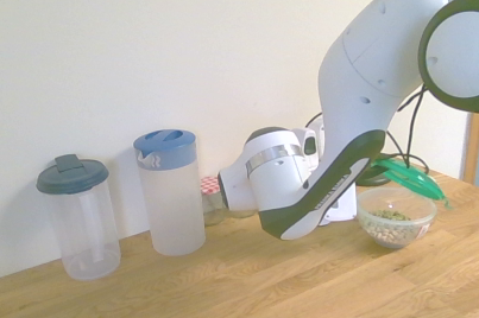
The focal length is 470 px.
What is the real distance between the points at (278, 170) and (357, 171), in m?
0.137
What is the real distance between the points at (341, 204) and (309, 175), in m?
0.192
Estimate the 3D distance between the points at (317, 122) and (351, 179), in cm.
24.4
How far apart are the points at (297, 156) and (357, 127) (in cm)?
17.6
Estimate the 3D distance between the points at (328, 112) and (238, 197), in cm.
26.7
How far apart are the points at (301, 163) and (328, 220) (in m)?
0.204
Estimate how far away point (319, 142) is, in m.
0.829
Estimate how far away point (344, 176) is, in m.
0.602
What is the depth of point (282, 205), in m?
0.688
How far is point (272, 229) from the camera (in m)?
0.706
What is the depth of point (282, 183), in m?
0.699
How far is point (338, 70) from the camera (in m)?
0.535
